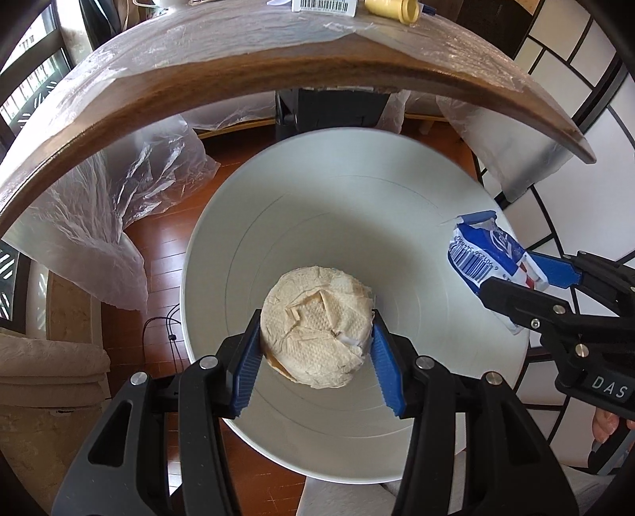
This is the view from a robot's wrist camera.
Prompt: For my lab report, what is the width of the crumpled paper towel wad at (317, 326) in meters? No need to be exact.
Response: 0.05 meters

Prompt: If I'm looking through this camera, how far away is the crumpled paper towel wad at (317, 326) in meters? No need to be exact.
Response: 0.10 meters

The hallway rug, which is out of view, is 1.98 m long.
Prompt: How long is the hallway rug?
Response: 1.98 m

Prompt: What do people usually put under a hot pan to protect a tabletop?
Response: A trivet

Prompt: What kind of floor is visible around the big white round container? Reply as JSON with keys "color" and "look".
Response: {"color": "reddish-brown", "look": "glossy wood-like"}

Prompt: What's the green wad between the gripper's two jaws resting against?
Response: It's cream-coloured, not green; blue pads.

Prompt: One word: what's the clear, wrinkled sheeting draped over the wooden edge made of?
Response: Plastic

